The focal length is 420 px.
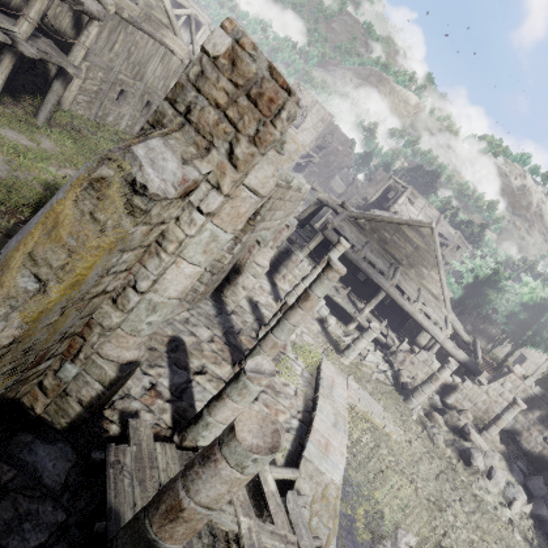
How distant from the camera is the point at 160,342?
33.6ft

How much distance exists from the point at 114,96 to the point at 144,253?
20.6m

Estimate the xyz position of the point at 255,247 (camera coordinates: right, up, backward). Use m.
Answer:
(-0.53, 0.89, -14.46)

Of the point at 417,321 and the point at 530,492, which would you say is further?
the point at 417,321

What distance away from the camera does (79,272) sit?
4706mm

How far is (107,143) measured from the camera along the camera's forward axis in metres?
21.0

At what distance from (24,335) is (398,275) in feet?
65.5

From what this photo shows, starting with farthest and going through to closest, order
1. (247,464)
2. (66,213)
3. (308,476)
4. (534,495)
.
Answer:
(534,495) → (308,476) → (66,213) → (247,464)

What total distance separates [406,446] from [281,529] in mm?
8946

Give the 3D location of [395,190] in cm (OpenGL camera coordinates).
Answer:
(1531, 1044, -5059)

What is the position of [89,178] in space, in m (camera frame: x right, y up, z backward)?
(-1.83, 0.97, -4.56)

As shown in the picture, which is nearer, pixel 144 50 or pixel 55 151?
pixel 55 151

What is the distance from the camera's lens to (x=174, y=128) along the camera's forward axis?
17.7 ft

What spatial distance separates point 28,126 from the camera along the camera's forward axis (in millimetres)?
16716

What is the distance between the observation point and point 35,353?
5488 mm

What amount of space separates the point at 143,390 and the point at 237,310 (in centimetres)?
654

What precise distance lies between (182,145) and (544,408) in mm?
21565

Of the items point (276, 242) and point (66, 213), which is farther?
point (276, 242)

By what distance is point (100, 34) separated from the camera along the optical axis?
66.1 feet

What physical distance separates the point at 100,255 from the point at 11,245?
85cm

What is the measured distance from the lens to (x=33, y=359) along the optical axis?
5.56 m

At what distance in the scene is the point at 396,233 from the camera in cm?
2360

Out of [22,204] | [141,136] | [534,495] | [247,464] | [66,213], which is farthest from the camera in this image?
[534,495]
